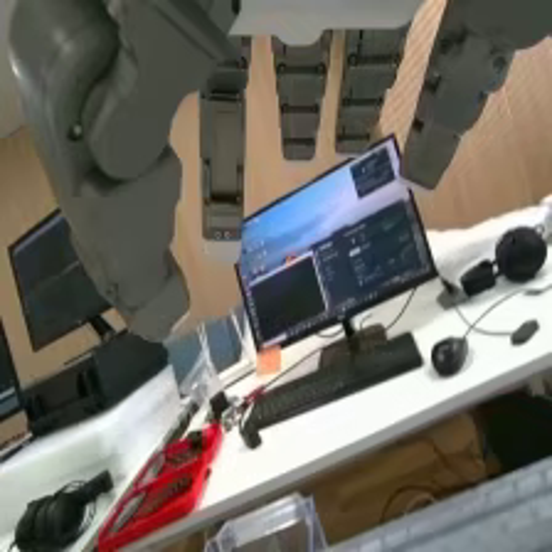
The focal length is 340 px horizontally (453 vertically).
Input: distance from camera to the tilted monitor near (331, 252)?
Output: around 97.5 centimetres
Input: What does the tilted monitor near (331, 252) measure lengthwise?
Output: around 52.7 centimetres
